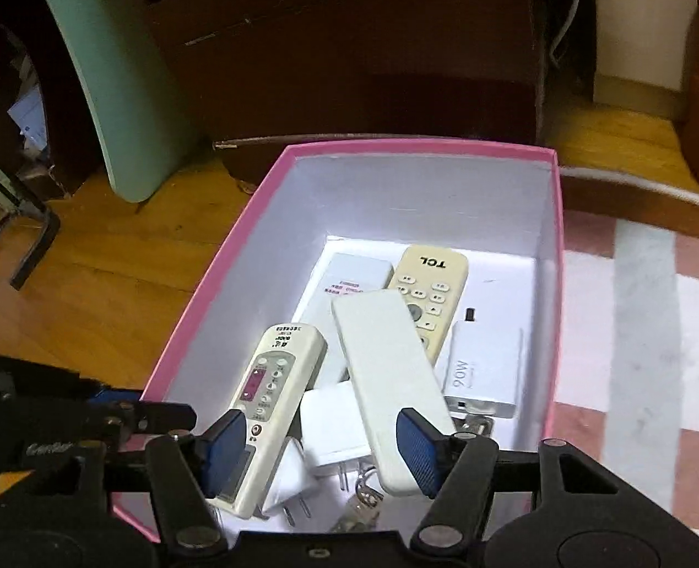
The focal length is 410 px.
Less than 5 inches between the lens and the purple screen at (252, 384)? Answer in JSON. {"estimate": false}
Less than 23 inches between the lens and the green panel at (110, 71)? Answer in JSON. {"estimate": true}
Less than 18 inches between the lens and the yellow TCL remote at (430, 291)? Answer in JSON. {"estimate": true}
